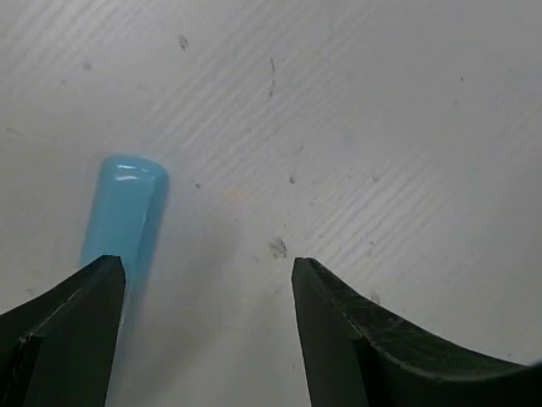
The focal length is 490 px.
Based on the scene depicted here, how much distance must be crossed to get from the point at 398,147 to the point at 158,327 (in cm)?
11.6

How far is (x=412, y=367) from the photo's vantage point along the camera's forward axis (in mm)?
65

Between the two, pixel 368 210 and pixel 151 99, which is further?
pixel 368 210

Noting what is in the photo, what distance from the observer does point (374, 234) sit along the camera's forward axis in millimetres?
198

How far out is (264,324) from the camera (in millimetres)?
191

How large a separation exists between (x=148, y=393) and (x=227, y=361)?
3.3 cm

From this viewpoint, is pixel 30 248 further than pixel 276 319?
No

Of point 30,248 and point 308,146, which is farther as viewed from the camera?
point 308,146

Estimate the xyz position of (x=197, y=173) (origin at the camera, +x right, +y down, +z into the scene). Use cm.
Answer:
(-2.7, -1.1, 18.0)

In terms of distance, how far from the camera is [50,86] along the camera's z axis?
0.165 meters

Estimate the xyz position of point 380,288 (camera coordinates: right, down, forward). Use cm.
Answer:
(4.4, 3.4, 20.1)

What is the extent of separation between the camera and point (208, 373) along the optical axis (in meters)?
0.187

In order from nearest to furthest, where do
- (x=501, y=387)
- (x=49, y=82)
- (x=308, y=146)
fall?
(x=501, y=387), (x=49, y=82), (x=308, y=146)

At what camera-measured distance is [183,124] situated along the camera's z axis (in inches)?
6.98

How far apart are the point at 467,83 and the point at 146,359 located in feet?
0.543

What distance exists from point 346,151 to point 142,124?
0.256ft

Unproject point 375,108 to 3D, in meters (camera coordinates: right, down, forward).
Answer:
(0.040, -0.036, 0.194)

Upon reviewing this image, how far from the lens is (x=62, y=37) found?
0.165 m

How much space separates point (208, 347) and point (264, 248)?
44 mm

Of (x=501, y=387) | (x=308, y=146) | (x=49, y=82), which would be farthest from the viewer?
(x=308, y=146)

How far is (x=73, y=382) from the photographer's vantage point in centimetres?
9.7

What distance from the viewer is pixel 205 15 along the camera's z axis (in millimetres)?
176

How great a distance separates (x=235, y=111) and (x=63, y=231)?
0.250 feet
